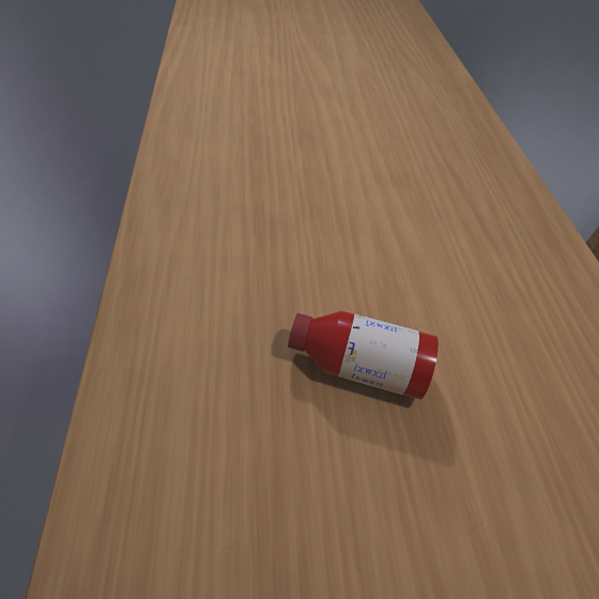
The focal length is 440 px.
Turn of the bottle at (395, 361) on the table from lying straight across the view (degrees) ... 16
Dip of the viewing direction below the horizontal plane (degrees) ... 51
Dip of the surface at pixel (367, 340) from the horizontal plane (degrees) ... 18
